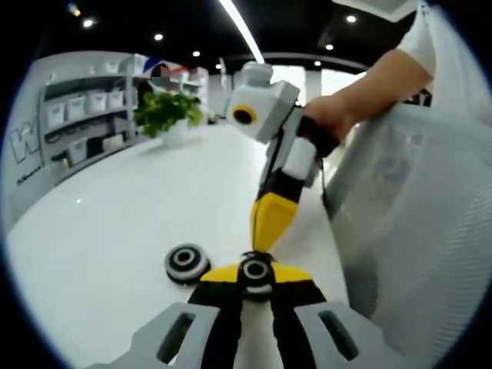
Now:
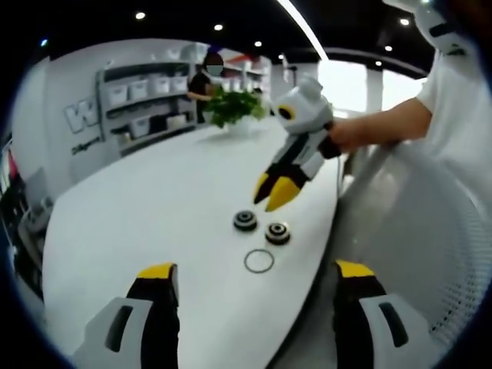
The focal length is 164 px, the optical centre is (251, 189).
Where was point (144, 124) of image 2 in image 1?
[81, 148]
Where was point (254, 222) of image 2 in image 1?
[205, 267]
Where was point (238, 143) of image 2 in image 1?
[173, 152]
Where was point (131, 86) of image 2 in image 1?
[68, 104]
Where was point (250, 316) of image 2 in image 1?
out of view
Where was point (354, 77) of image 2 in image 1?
[292, 79]
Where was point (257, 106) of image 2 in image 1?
[193, 108]
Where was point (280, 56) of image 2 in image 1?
[217, 65]
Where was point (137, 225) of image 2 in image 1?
[54, 280]
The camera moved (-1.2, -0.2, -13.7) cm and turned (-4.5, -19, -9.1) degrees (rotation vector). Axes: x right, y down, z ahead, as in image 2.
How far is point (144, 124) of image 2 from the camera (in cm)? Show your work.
Same point in image 1: (81, 148)
Lens distortion: too large to triangulate
Depth ≈ 181.4 cm
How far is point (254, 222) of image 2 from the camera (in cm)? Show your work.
Same point in image 1: (205, 267)
Lens distortion: too large to triangulate
Depth ≈ 28.3 cm
